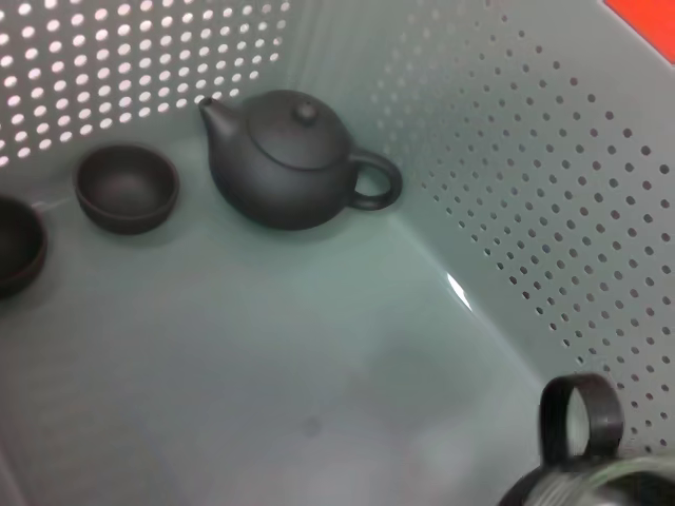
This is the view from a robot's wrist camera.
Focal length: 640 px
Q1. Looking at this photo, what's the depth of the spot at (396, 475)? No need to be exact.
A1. It's roughly 12 inches from the lens.

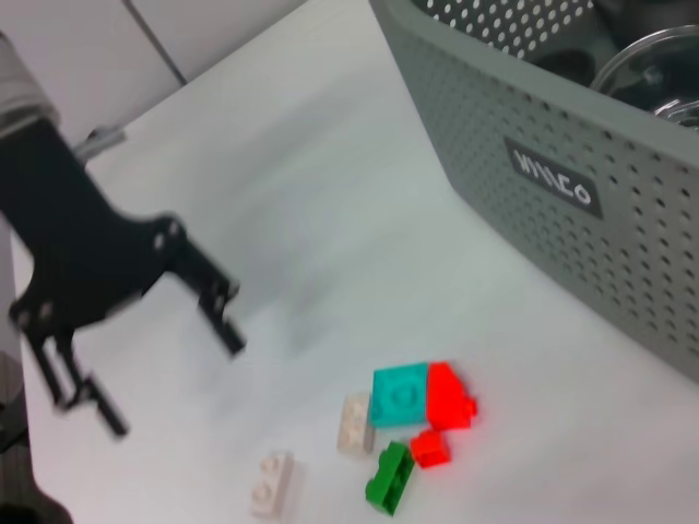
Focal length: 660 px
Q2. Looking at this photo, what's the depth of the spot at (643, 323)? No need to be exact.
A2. It's roughly 11 inches from the lens.

